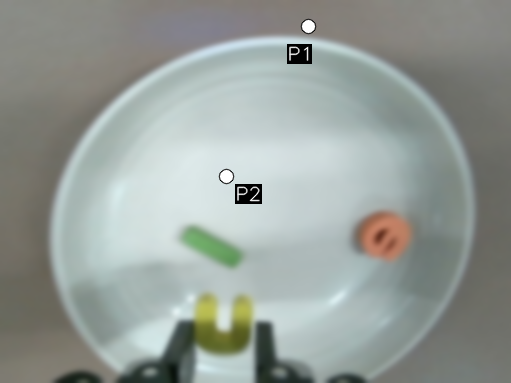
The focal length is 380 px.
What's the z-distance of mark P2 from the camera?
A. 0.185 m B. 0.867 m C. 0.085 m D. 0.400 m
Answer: A
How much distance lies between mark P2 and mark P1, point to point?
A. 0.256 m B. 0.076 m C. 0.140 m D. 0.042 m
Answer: B
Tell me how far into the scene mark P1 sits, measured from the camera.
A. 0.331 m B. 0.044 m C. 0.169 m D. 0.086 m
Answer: C
